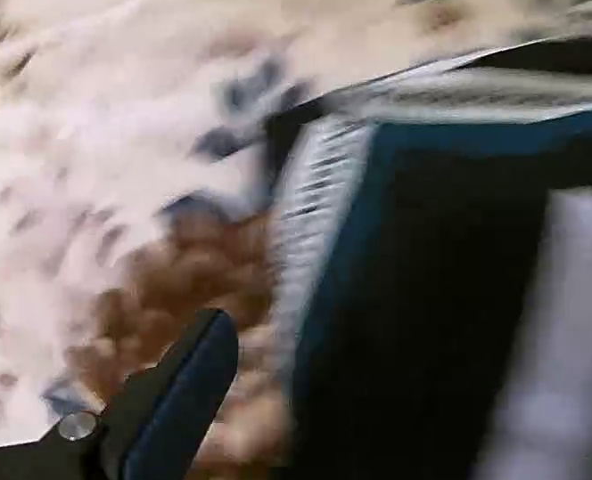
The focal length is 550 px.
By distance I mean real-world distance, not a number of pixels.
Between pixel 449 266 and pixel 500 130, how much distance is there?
7.1cm

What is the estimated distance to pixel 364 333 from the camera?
215mm

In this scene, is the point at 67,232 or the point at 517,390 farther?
the point at 67,232

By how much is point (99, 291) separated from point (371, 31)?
0.201m

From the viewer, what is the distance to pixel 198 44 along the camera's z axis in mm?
305

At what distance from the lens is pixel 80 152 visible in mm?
298

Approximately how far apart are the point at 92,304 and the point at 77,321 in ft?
0.041

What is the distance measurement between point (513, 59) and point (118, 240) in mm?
223

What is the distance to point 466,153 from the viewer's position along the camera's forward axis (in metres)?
0.233

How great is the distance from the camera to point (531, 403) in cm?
19.0

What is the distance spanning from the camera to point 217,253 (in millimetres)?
260

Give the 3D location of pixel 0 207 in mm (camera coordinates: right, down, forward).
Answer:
(-182, -13, 299)

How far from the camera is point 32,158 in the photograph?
0.305 metres

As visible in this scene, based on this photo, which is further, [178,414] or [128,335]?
[128,335]

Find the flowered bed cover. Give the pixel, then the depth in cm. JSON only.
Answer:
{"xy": [23, 108], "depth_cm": 31.9}

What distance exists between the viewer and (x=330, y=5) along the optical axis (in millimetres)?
296

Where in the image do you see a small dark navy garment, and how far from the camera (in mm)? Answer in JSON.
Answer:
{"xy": [442, 259], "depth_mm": 218}

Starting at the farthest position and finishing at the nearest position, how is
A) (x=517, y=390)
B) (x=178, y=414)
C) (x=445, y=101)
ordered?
(x=445, y=101) > (x=517, y=390) > (x=178, y=414)

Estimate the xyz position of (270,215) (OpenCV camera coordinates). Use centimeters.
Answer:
(-1.2, -1.1, 26.0)
